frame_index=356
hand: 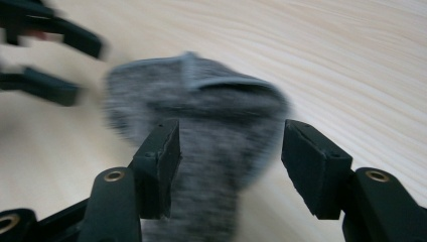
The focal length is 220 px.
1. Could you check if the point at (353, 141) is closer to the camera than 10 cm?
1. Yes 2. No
2
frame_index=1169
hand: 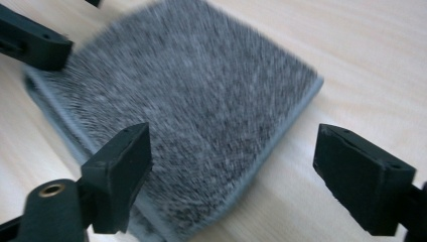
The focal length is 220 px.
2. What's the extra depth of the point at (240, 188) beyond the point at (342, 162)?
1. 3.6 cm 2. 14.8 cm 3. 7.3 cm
1
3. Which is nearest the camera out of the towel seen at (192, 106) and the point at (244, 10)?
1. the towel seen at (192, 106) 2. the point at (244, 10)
1
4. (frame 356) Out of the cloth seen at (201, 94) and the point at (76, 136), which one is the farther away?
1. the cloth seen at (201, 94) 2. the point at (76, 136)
2
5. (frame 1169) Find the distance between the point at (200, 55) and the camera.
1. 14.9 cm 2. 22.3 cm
1
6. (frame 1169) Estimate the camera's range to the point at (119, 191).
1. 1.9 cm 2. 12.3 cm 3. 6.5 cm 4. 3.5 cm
3
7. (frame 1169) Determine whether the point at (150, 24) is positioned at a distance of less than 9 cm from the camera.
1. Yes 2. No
2
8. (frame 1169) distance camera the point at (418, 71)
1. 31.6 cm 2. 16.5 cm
2
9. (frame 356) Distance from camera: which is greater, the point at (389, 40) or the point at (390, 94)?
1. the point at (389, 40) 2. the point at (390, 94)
1
